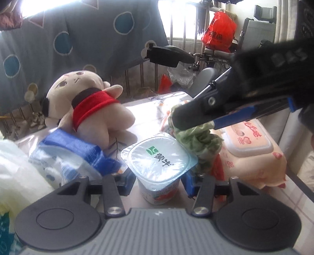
(1) Which has the lower depth value, point (87, 206) or the scrunchie at (198, 139)?
Solution: point (87, 206)
(2) Range to point (279, 138)? I need it in millimeters. Roughly is fine. Leave out the unit.
Solution: 685
(3) How far does the camera sit from point (99, 60)? I need it in millimeters. Roughly is fine. Leave out the unit.
Solution: 1103
(4) What's the camera's distance to point (118, 25)? I need it in millimeters. Roughly is fine. Leave out the unit.
Solution: 981
(5) Less than 800 millimeters between the lens and point (166, 103)?
Solution: Yes.
(6) How far away from the viewer does point (187, 239) sit? I need it in millimeters. Roughly is fine. Leave out the unit.
Solution: 44
(7) Is point (92, 95) less than 500 millimeters away from where the picture was taken?
Solution: Yes.
